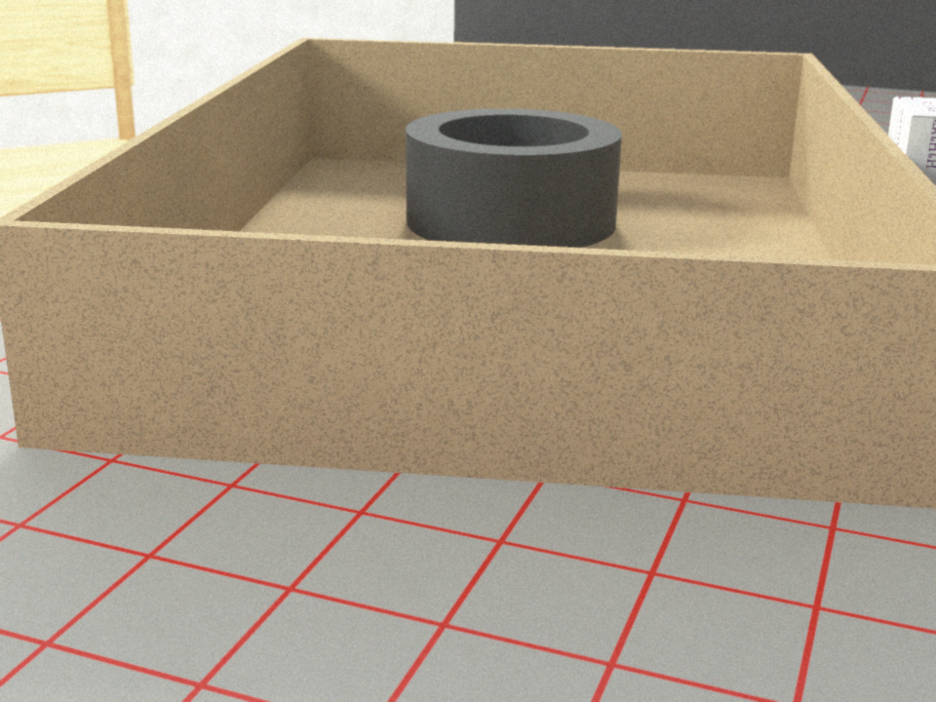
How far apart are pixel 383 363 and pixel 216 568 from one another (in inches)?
3.16

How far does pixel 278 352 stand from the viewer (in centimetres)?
37.8

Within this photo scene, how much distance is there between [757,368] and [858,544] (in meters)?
0.058

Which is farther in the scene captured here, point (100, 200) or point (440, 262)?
point (100, 200)

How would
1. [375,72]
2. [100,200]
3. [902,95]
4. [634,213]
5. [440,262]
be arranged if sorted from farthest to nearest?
[902,95], [375,72], [634,213], [100,200], [440,262]

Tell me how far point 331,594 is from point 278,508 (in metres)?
0.049

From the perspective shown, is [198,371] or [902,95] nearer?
[198,371]

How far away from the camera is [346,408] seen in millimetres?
383

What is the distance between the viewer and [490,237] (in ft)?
1.930

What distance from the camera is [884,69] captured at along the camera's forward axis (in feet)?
3.377

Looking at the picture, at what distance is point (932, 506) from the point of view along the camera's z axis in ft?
1.224

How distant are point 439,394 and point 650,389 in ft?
0.210

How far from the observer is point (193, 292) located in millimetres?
374

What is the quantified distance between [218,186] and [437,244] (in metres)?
0.247

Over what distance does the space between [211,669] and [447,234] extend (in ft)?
1.096

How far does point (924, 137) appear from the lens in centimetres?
47.6

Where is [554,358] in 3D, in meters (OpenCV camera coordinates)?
(0.026, 0.002, 0.369)

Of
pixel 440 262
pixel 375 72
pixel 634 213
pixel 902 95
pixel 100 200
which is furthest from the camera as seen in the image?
pixel 902 95

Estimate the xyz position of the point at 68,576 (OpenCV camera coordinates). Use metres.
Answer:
(-0.107, 0.061, 0.332)

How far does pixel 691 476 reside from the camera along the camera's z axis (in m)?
0.378

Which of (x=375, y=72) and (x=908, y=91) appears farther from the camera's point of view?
(x=908, y=91)

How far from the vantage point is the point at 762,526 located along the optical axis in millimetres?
362

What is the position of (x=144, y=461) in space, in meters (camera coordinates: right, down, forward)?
(-0.103, 0.035, 0.394)
